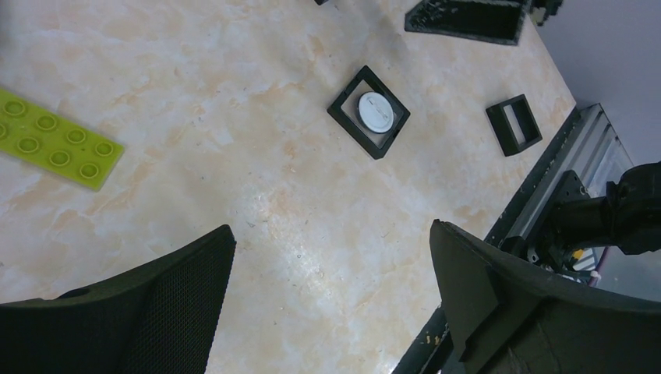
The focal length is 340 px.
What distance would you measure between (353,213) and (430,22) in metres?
0.164

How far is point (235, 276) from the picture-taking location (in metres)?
0.244

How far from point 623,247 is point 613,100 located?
0.365 m

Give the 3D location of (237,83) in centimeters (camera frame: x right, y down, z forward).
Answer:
(-8.1, -8.4, 27.4)

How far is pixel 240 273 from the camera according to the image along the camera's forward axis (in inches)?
9.68

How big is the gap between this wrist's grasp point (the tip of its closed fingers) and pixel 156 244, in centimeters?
14.1

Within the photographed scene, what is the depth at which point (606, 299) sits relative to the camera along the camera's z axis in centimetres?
6.1

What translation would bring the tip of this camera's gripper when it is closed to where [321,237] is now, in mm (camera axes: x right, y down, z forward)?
(-12, 23, 135)

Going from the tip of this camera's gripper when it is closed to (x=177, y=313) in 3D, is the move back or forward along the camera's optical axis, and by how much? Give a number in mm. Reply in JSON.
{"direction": "back", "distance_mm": 56}

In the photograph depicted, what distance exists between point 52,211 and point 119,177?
0.131 feet

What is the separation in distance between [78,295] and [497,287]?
0.101 meters

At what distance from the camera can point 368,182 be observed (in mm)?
320

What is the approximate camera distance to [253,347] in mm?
240

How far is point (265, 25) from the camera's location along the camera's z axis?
0.981 feet

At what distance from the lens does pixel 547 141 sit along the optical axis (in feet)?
1.662

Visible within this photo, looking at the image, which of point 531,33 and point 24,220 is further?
point 531,33

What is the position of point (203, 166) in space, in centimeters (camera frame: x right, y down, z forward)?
(-9.7, -1.5, 24.8)

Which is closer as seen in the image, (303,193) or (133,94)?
(133,94)

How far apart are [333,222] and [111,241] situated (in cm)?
16.2

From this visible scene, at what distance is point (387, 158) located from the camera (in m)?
0.339

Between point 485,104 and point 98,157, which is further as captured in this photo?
point 485,104

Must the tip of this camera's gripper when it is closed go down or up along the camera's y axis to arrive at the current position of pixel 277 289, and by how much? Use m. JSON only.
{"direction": "down", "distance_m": 0.059}

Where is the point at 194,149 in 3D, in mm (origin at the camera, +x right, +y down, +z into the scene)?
(-104, -27, 247)

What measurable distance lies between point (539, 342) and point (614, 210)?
16.27 inches

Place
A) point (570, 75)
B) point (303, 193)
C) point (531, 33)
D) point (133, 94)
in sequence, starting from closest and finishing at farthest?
point (133, 94) < point (303, 193) < point (531, 33) < point (570, 75)

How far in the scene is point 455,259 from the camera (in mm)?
119

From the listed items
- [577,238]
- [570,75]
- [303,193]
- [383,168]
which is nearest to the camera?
[303,193]
